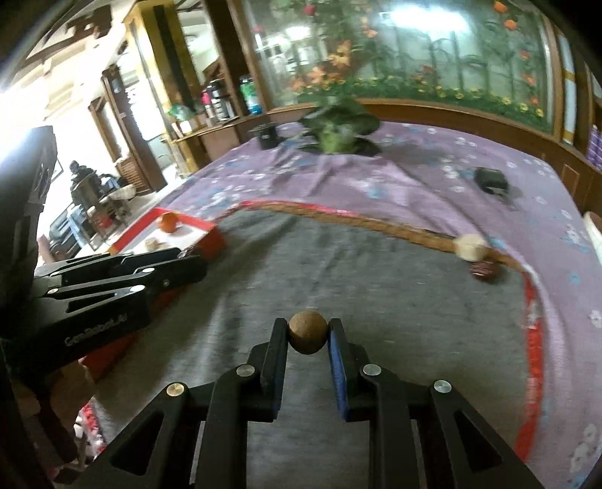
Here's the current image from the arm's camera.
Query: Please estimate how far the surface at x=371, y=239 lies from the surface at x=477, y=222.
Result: About 14.2 centimetres
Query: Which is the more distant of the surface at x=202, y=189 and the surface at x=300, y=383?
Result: The surface at x=202, y=189
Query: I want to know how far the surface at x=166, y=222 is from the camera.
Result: About 32.2 centimetres
